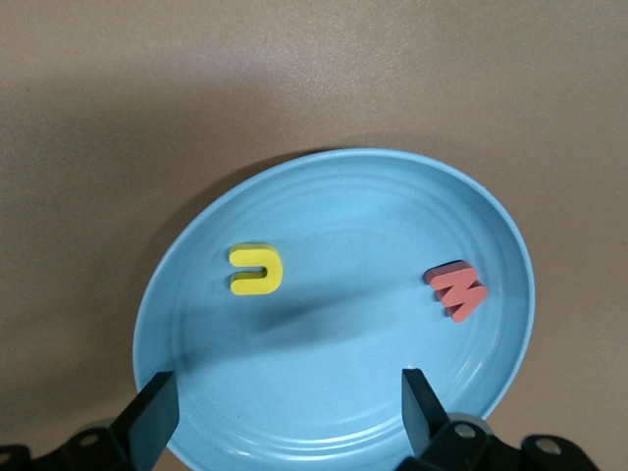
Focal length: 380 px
Q: Point <20, 28> vs point <16, 278>: is the first one farther from the camera?
(A) No
(B) Yes
A: (A) No
Q: Point <284, 83> vs point <463, 283>: is the first one farther from the camera?
(A) No
(B) Yes
A: (A) No
Q: Point <346, 446> vs point <397, 29>: is the first one farther from the camera?
(A) No
(B) Yes
A: (B) Yes
Q: Can you estimate how far point <463, 283> is from point <284, 83>?
(A) 23 cm
(B) 69 cm
(C) 13 cm
(D) 40 cm
A: (C) 13 cm
Q: I'd like the distance from the camera to point <441, 53>.
(A) 17 cm
(B) 30 cm
(C) 89 cm
(D) 51 cm
A: (A) 17 cm
